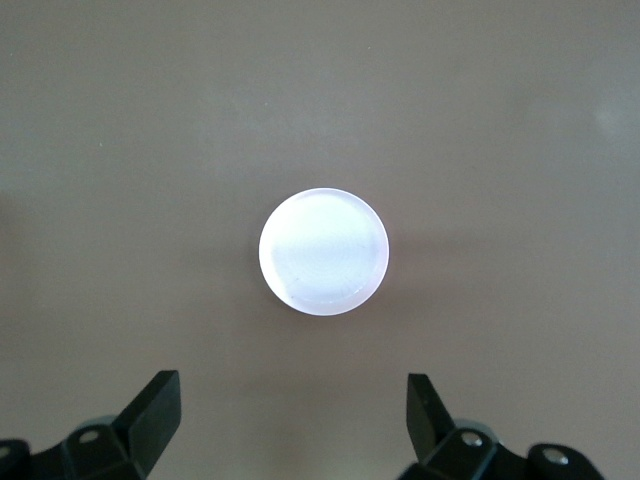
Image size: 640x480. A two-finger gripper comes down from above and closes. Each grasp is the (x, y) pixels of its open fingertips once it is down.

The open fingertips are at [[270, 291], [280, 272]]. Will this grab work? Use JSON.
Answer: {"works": false, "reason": "slips"}

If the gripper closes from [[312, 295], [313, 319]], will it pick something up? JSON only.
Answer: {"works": true}

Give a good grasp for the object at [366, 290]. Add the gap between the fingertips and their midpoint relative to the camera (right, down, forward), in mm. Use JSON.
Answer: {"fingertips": [[352, 272], [385, 297]], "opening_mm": 63, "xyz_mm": [68, 64, 572]}

